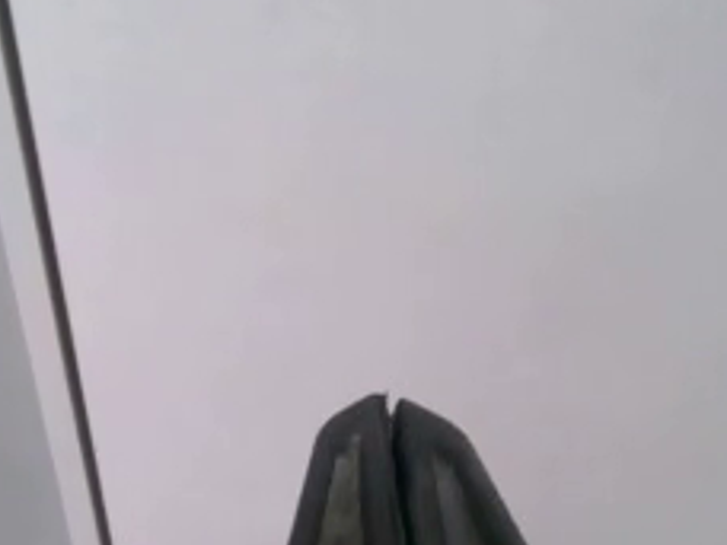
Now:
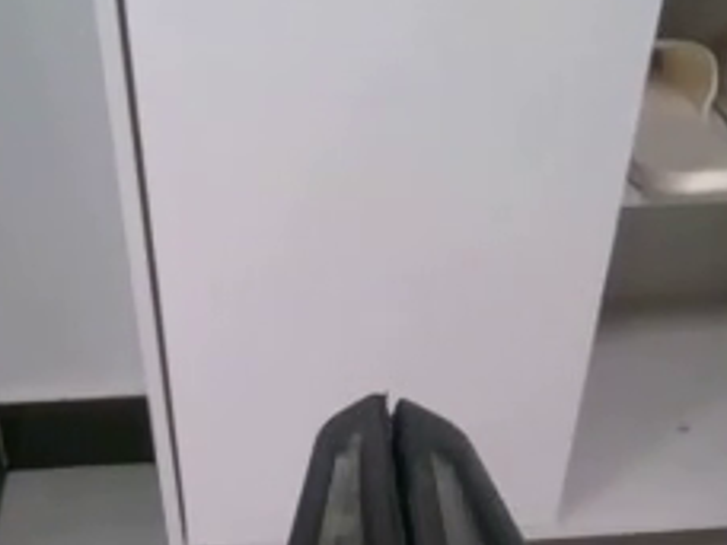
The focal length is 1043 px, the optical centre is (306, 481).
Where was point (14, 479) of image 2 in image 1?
out of view
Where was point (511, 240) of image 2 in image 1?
[629, 537]
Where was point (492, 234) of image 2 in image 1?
[603, 532]
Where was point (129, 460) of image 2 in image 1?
out of view
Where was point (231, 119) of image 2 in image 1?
[227, 416]
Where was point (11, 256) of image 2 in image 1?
out of view
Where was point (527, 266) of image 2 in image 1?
out of view
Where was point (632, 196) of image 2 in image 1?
out of view
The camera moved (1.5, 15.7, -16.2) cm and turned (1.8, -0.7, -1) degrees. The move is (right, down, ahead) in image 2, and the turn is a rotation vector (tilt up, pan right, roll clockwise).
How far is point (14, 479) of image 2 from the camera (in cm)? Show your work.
Match in image 1: out of view, so can't triangulate
Depth by eye ≈ 88.0 cm
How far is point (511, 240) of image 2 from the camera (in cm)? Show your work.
Match in image 1: (629, 537)
Lens distortion: small
Without the rotation = (629, 537) rotated by (-1.8, 0.7, 1) degrees = (642, 576)
Disparity in y = 576 − 240 = 336 px
Pixels from centre = 576 − 481 = 95 px
Depth = (focal length × move down − pixels from centre × move ahead) / disparity = (1043 × 15.7 − 95 × (-16.2)) / 336 = (16375.1 − (-1539)) / 336 = 17914.1 / 336 = 53.3 cm
